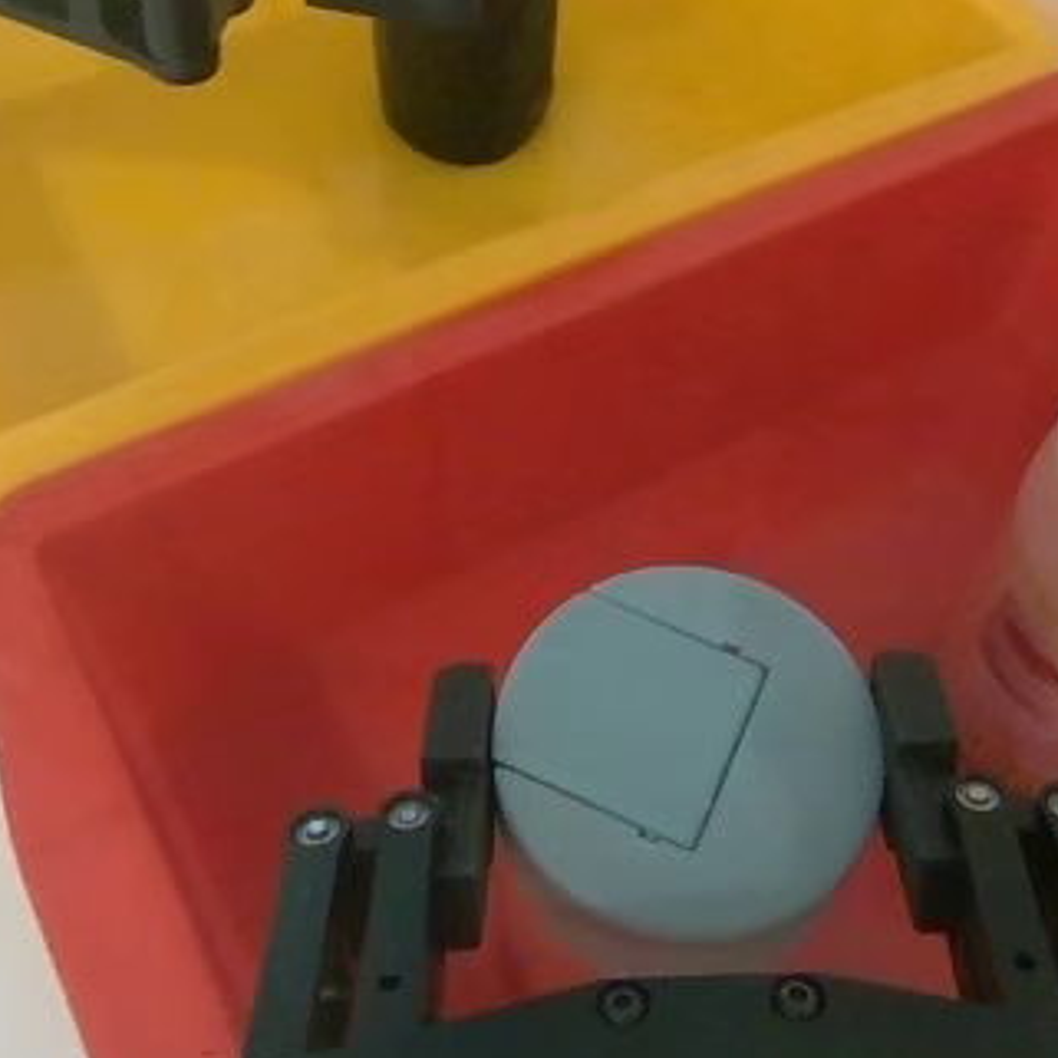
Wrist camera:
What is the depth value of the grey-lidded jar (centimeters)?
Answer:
16.3
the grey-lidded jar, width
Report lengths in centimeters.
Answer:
4.8
